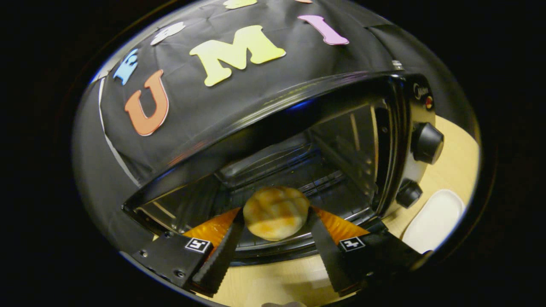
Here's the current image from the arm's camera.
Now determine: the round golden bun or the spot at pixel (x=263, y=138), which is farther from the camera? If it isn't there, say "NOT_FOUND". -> round golden bun
